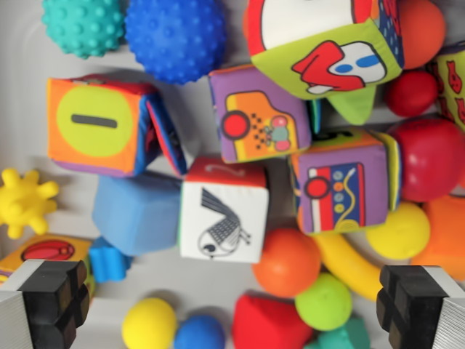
[request] Planning a pinch grasp on the lime-green circle: how wide is it? Use centimetres. A rough figure will do.
[reply] 6 centimeters
[request] I want to know how far the lime-green circle is from the camera. Use centimetres. A rough figure will do.
[reply] 32 centimeters
[request] Measure the straight-line distance from the plain blue soft block at x=138, y=213 to the pale grey bin at x=22, y=51. Use centimetres. A rough figure will do.
[reply] 20 centimeters
[request] Which is farther from the spot the photo was taken from, the plain blue soft block or the blue bumpy ball at x=176, y=36?
[reply] the plain blue soft block
